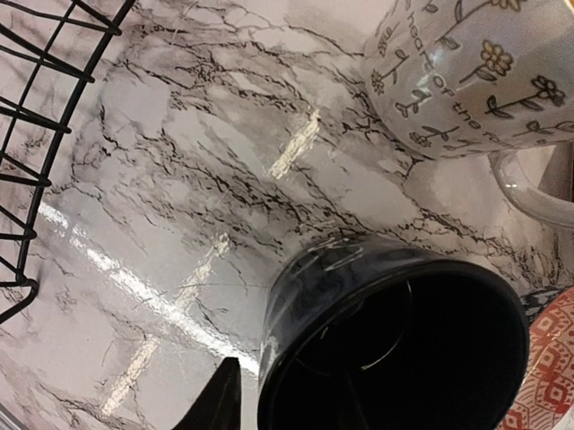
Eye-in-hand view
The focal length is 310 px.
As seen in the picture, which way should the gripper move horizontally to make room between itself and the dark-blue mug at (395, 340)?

left

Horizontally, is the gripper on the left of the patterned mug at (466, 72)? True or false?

true

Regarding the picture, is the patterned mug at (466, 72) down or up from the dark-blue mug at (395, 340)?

up

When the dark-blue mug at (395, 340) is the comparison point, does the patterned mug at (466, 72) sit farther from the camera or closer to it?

closer

